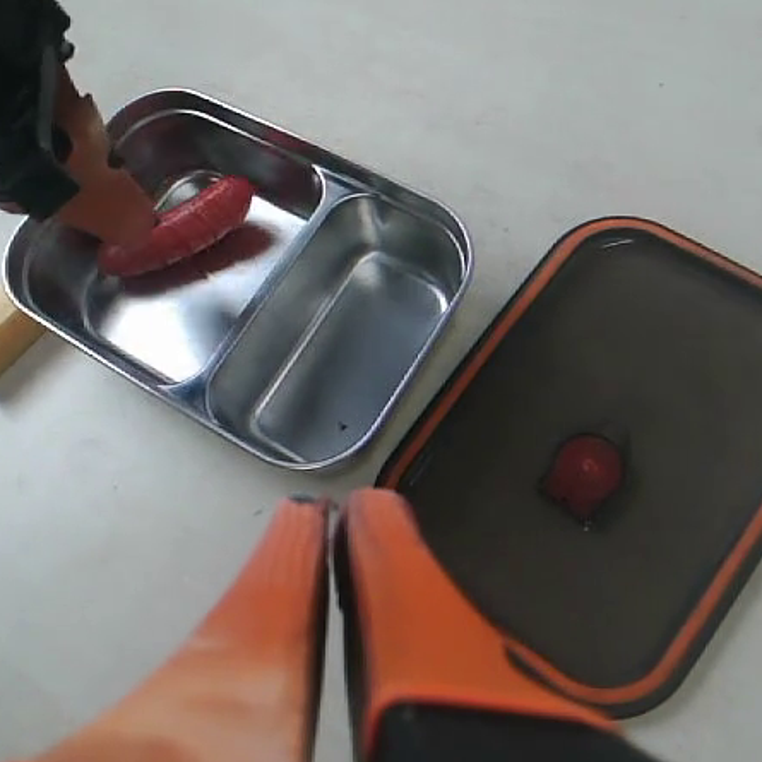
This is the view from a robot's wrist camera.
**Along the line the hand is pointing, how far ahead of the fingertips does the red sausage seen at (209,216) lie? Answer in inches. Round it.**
around 14 inches

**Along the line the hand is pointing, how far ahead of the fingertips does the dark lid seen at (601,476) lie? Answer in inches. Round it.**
around 9 inches

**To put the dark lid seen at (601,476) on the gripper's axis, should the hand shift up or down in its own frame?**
down

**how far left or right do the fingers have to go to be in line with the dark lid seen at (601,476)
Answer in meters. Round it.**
0.12 meters right

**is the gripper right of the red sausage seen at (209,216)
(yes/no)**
yes

